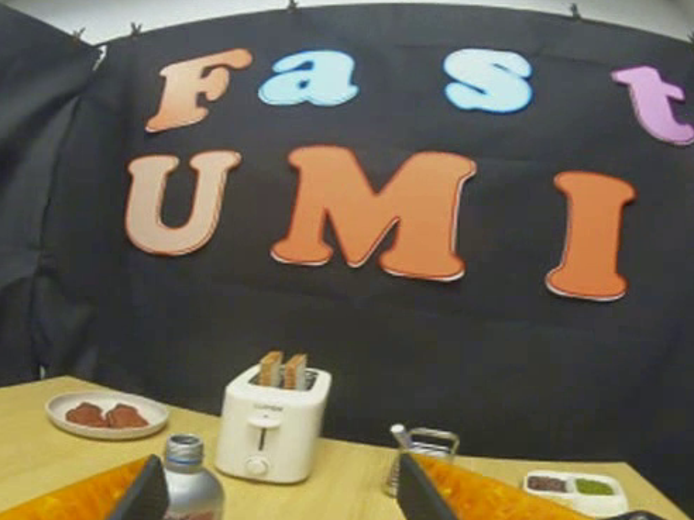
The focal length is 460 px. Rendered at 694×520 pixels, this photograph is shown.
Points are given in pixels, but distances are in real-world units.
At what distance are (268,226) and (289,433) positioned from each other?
1.698 feet

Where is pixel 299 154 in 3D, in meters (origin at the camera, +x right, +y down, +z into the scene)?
(-0.092, -0.254, 0.937)

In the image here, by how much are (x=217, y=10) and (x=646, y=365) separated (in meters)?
1.454

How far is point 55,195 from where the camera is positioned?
3.233 feet

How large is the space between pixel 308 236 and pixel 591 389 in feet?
2.131

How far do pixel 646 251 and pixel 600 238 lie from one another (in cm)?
10.6

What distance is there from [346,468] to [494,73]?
899 millimetres

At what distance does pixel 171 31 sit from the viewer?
108.3 centimetres

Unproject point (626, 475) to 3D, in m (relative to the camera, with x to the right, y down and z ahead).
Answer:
(0.520, 0.407, 0.619)

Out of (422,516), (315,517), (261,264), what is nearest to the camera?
(422,516)

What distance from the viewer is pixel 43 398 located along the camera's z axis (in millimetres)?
718

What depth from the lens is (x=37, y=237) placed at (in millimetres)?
961

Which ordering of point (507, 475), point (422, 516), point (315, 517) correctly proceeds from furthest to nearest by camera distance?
point (507, 475) > point (315, 517) > point (422, 516)

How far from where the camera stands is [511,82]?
85.2 centimetres

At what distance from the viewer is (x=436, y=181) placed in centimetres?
86.5

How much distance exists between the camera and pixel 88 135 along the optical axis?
3.425ft

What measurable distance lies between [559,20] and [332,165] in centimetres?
68.8

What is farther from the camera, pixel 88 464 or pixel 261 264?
pixel 261 264

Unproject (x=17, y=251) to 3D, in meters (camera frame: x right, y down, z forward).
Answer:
(-0.777, -0.043, 0.901)

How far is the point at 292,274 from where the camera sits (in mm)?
911

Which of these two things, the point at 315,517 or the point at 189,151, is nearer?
the point at 315,517

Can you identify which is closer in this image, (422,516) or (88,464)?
(422,516)

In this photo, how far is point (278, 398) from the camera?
1.846 feet
